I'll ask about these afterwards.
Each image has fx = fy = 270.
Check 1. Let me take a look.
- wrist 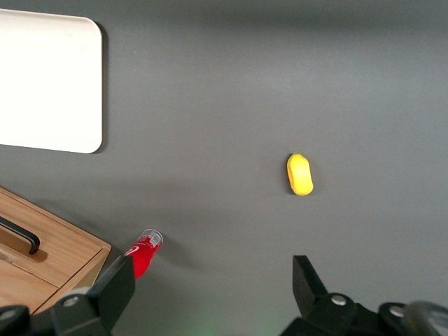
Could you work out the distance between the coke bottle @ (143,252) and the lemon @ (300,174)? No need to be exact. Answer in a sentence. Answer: They're about 0.34 m apart.
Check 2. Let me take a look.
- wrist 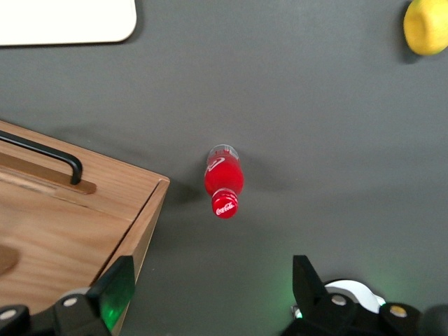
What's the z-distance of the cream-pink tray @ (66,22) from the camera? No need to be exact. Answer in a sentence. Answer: It's about 0.38 m away.
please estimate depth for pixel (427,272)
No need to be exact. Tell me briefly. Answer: Somewhere near 0.57 m.
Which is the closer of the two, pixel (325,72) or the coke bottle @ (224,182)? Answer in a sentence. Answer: The coke bottle @ (224,182) is closer to the camera.
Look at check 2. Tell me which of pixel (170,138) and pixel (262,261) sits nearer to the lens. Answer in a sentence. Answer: It's pixel (170,138).
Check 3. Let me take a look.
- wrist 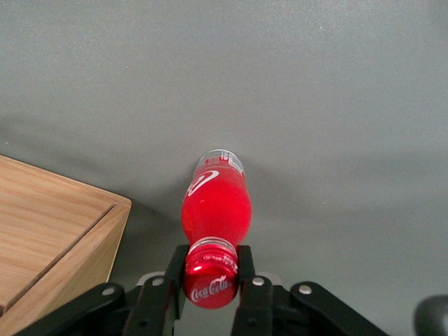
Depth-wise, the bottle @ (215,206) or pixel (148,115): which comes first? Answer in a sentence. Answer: I'd say the bottle @ (215,206).
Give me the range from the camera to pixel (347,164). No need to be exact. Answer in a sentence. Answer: Pixel (347,164) sits about 0.31 m away.
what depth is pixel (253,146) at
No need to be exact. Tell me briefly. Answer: Maybe 0.30 m.
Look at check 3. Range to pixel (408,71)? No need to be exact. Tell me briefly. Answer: Roughly 0.28 m from the viewpoint.
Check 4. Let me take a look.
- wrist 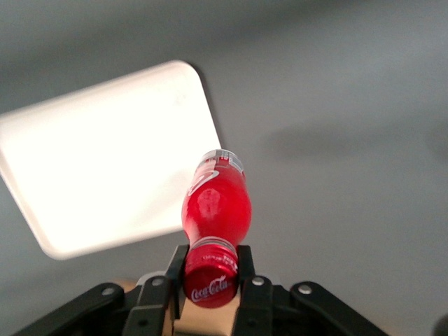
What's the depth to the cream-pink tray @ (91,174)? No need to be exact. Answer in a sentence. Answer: It's roughly 0.46 m from the lens.
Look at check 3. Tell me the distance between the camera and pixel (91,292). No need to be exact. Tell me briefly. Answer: Roughly 0.10 m.
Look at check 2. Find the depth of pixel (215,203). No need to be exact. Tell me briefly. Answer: Close to 0.28 m.
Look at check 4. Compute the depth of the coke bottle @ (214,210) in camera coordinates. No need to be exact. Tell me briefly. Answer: About 0.17 m.
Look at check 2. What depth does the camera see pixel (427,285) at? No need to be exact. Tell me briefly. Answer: 0.58 m, roughly.
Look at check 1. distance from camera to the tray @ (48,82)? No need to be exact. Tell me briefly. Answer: Looks like 0.55 m.
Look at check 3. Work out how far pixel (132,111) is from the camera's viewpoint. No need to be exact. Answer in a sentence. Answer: I'd say 0.28 m.
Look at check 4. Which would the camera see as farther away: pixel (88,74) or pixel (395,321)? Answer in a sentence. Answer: That's pixel (395,321).
